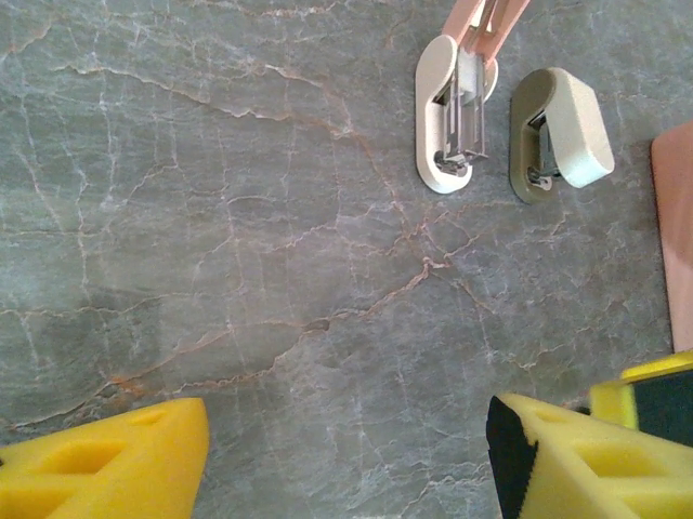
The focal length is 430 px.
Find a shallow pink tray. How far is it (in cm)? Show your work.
Location: (672, 148)
Opposite edges: (672, 130), (672, 325)
Size in the image = 325 - 130 = 195 px
Actual size ≈ 13.0 cm
Depth = focal length * actual size / size in the image = 430 * 13.0 / 195 = 28.7 cm
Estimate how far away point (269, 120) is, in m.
0.161
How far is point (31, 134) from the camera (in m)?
0.124
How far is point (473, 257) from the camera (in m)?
0.201
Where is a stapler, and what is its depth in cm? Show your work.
Location: (458, 67)
Opposite edges: (416, 78), (487, 97)
Size in the image = sqrt((487 - 416)^2 + (97 - 78)^2) = 73 px
Actual size ≈ 3.3 cm
Depth = focal length * actual size / size in the image = 430 * 3.3 / 73 = 19.4 cm
